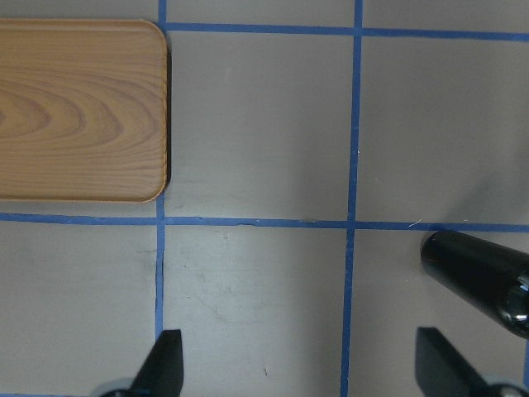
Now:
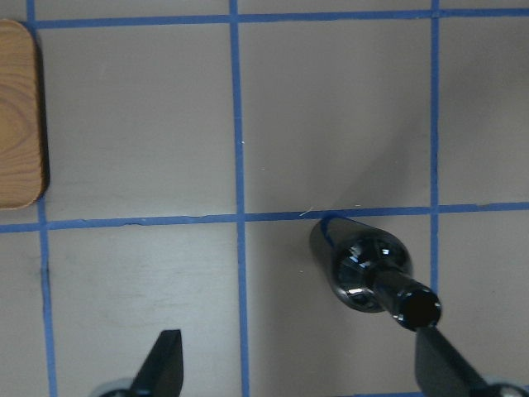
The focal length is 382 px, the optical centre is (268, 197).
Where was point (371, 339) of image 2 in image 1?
[468, 350]
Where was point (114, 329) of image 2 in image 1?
[221, 325]
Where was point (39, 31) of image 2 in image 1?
[169, 32]
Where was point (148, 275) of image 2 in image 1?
[258, 274]
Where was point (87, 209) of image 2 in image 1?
[204, 207]
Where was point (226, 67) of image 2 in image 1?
[348, 78]
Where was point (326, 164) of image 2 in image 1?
[437, 177]
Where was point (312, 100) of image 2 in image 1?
[428, 114]
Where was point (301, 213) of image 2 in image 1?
[410, 224]
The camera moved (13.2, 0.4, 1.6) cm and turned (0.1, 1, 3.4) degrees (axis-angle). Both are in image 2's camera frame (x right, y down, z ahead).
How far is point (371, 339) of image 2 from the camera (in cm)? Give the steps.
In image 1: (468, 350)
Lens distortion: small
Corrected for the turn = (468, 350) rotated by (-0.1, -1, -3.4) degrees = (468, 338)
Disparity in x = 468 - 371 = 97 px
Pixels from centre = 468 - 268 = 200 px
Depth = (focal length * move right - pixels from centre * move ahead) / disparity = (382 * 13.2 - 200 * 1.6) / 97 = (5042.4 - 320) / 97 = 4722.4 / 97 = 48.7 cm
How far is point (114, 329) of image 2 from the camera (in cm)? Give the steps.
In image 1: (221, 325)
Lens distortion: small
Corrected for the turn = (221, 325) rotated by (-0.1, -1, -3.4) degrees = (222, 329)
Disparity in x = 222 - 114 = 108 px
Pixels from centre = 222 - 268 = -46 px
Depth = (focal length * move right - pixels from centre * move ahead) / disparity = (382 * 13.2 - (-46) * 1.6) / 108 = (5042.4 - (-73.6)) / 108 = 5116 / 108 = 47.4 cm
